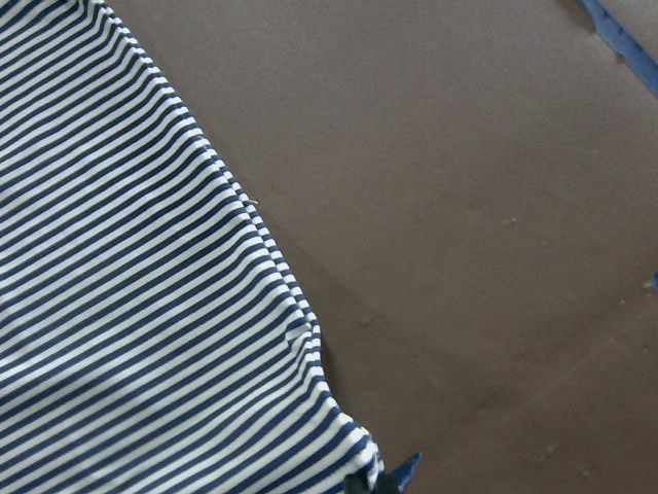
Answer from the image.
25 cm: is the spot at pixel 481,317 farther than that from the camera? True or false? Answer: False.
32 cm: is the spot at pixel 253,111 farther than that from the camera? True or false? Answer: False.
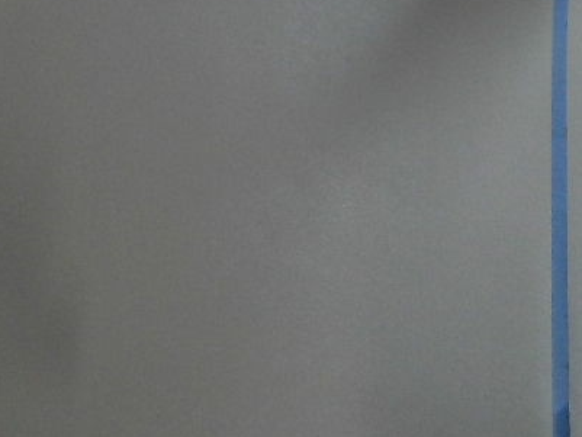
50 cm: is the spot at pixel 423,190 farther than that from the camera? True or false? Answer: False.
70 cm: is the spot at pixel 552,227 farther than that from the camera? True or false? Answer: False.
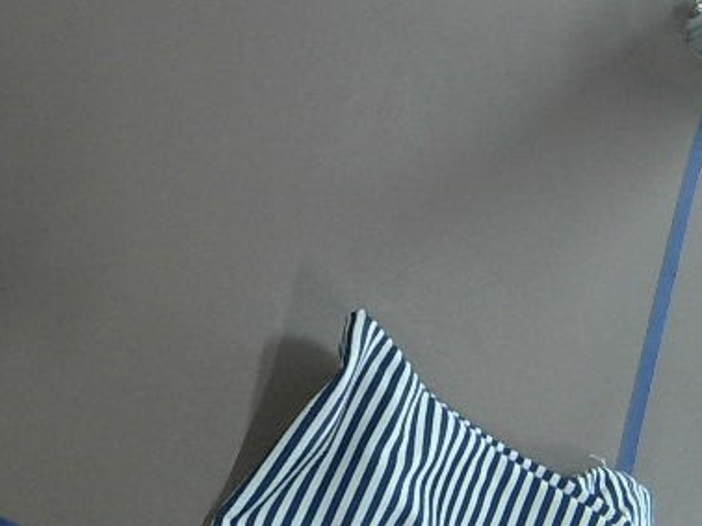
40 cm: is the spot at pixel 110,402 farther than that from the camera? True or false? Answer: False.
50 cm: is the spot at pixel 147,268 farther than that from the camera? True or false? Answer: False.
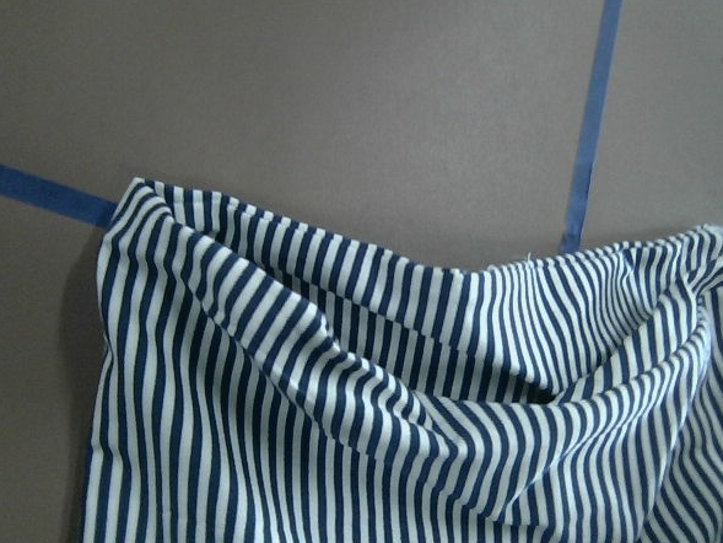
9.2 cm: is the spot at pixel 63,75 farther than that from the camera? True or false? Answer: True.
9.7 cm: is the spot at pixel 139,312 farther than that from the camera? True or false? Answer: True.
